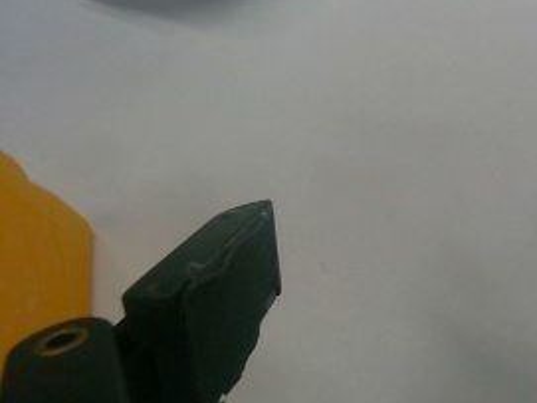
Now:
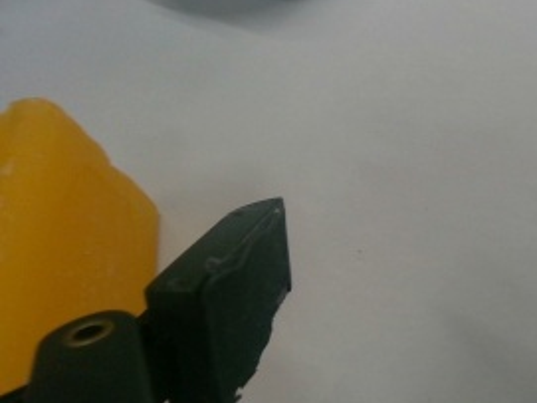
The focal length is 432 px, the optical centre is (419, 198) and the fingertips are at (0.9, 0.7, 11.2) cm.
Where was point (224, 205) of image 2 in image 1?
[169, 221]
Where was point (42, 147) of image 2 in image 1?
out of view
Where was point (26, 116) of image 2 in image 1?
out of view
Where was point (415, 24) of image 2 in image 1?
[372, 21]
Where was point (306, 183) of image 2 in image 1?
[261, 192]
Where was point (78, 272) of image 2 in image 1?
out of view
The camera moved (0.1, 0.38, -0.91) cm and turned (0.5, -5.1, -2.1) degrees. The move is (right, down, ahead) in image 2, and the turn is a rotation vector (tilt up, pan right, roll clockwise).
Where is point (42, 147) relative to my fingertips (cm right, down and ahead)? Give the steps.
In image 1: out of view, so can't triangulate
Depth ≈ 12.2 cm
Right of the camera ≈ -10.8 cm
Down from the camera ≈ -1.4 cm
Offset = (right, down, depth) − fingertips = (-10.8, -1.4, 12.2) − (0.9, 0.7, 11.2) = (-11.7, -2.1, 1.0) cm
If I closed now, would that point be between the fingertips? no
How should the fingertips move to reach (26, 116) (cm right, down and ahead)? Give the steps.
In image 1: out of view, so can't triangulate
Depth ≈ 12.5 cm
Right of the camera = (x − centre x) × depth ÷ focal length = (26 − 419) × 12.5 ÷ 432 = -11.4 cm
Down from the camera = (y − centre y) × depth ÷ focal length = (116 − 198) × 12.5 ÷ 432 = -2.4 cm
Offset = (right, down, depth) − fingertips = (-11.4, -2.4, 12.5) − (0.9, 0.7, 11.2) = (-12.3, -3.1, 1.3) cm
If I closed now, would that point be between the fingertips? no
